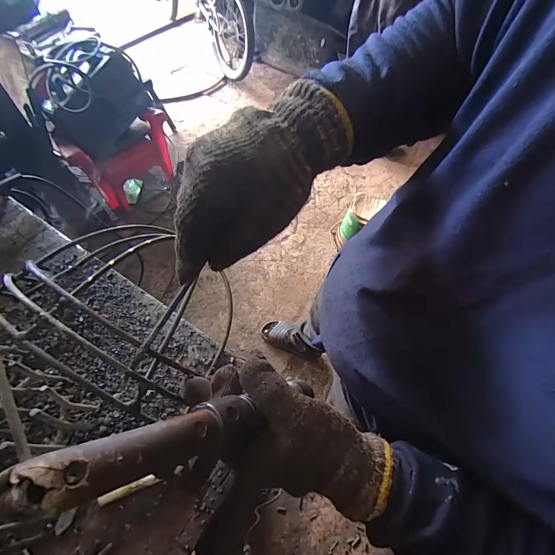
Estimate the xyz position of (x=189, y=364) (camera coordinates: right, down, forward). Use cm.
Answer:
(-9.5, 9.4, 34.8)

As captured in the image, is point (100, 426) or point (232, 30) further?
point (232, 30)

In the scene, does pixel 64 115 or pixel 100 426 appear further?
pixel 64 115

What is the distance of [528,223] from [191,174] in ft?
0.66

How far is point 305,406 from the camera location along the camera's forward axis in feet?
0.77

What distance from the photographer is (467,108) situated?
0.23m

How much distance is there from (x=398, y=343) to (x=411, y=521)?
127mm

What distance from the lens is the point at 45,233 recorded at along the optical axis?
1.409ft

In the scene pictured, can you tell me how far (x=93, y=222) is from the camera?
58.56 inches

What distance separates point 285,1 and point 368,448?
2.34 meters

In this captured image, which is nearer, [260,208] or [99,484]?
[99,484]

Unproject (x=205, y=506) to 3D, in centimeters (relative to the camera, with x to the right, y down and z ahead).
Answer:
(-6.3, 20.3, 28.5)

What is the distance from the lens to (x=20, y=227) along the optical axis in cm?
43.4

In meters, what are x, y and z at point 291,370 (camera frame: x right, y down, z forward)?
(0.054, 0.358, 1.237)

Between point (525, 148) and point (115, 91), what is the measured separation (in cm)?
156.9

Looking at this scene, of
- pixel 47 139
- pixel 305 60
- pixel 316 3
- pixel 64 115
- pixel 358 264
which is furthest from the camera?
pixel 305 60

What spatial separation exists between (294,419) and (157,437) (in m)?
0.10

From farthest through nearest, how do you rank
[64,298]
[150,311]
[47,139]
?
[47,139] > [150,311] > [64,298]

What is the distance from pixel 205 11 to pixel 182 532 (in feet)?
8.24

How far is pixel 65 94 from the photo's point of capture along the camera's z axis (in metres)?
1.22

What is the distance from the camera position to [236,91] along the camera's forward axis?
6.735ft

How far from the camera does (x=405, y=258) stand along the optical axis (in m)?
0.25

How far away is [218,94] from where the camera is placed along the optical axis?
6.661 ft
